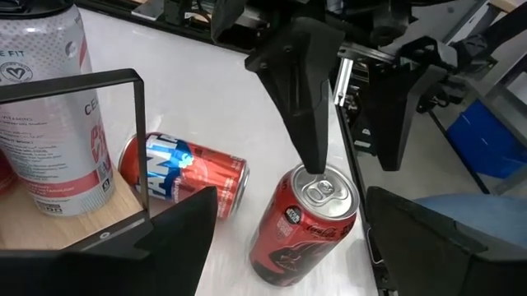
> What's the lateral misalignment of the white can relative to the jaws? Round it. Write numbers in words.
Left thirteen centimetres
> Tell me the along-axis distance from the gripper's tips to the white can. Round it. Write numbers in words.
Five centimetres
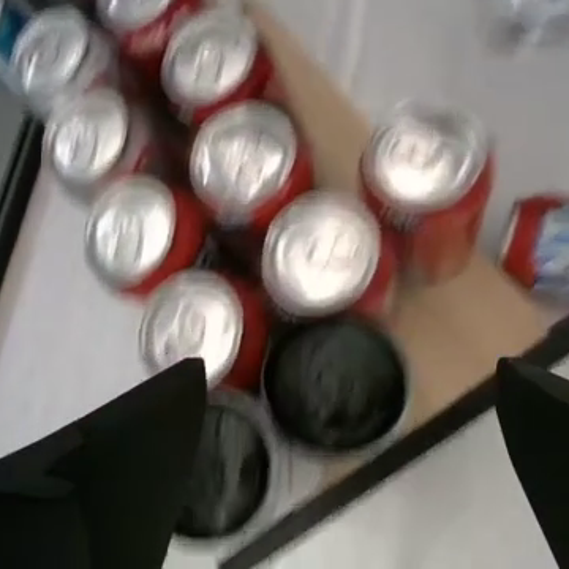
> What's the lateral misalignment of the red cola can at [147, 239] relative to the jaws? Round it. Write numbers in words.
Left nine centimetres
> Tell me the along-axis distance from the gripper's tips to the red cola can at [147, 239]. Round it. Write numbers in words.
Fifteen centimetres
